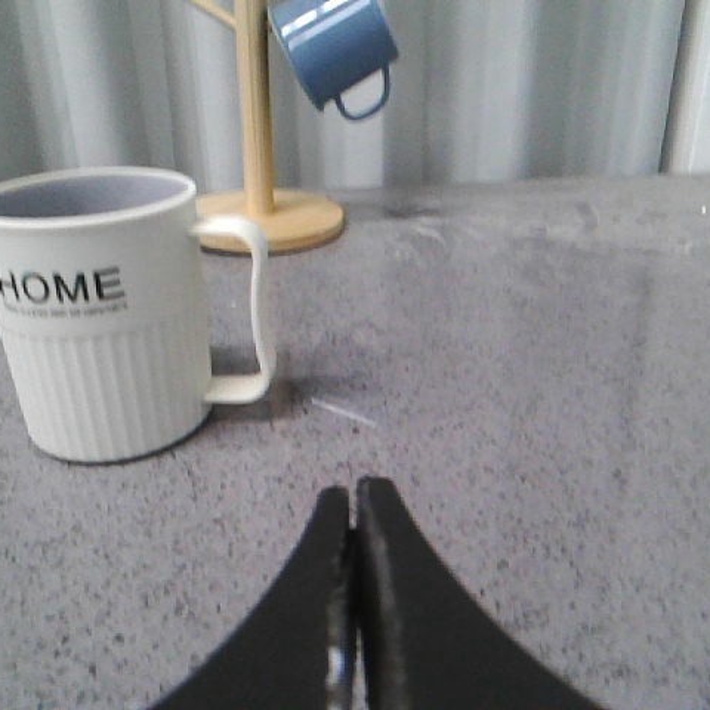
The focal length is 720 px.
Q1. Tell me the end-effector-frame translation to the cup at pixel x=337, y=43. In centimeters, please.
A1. Looks like 0.6 cm to the left, 8.5 cm up and 39.9 cm forward.

